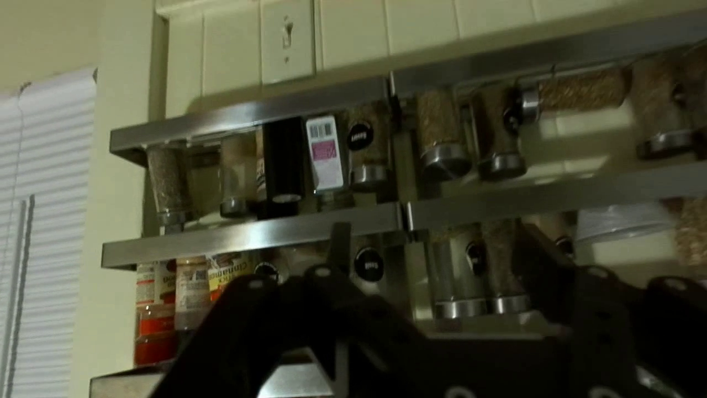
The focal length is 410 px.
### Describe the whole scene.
Metal racks mounted on a pale panelled wall hold many small jars and containers, some of them with black labels. A window with white blinds is on the left, and a switch plate is above the racks. Dark gripper parts cover much of the bottom of the view.

### How far is the tall black container at 284,161 from where the picture was taken? Round it. Tell me briefly.
Approximately 40 centimetres.

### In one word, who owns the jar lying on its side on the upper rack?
Unknown

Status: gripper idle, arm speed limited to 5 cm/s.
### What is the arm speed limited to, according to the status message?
The arm speed is limited to 5 cm/s.

### Is the round black label at 369,264 in excess of 25 centimetres from the lens?
Yes

### Range to the point at 154,239? Round it. Tell me briefly.
40 centimetres.

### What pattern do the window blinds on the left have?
Horizontal lines from the slats

